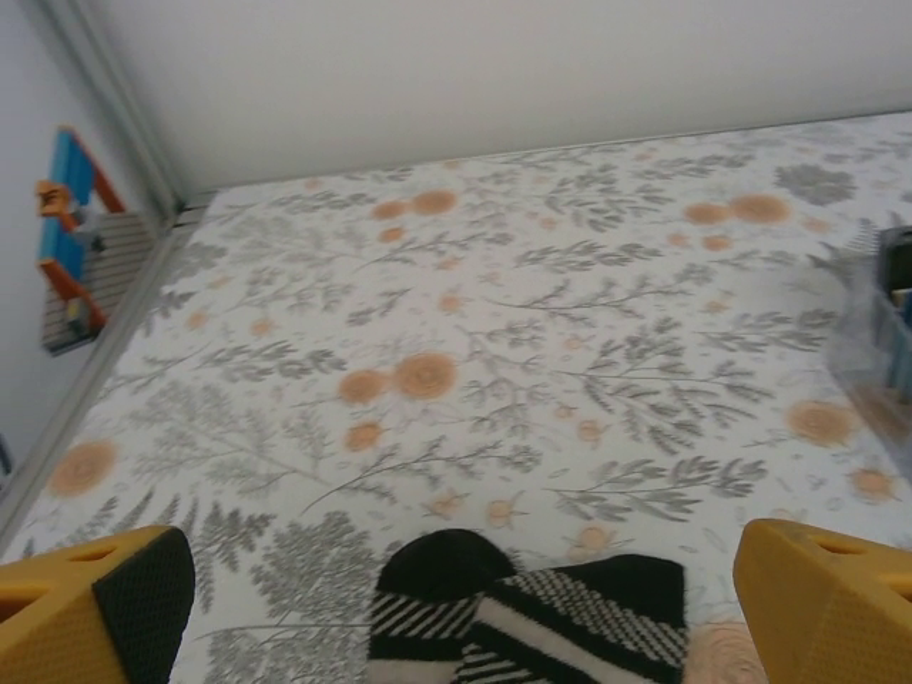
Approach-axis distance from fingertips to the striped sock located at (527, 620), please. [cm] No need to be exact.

~9 cm.

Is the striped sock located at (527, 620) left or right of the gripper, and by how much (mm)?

Right: 29 mm.

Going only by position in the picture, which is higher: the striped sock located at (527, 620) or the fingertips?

The fingertips.

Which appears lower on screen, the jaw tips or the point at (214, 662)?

The point at (214, 662).

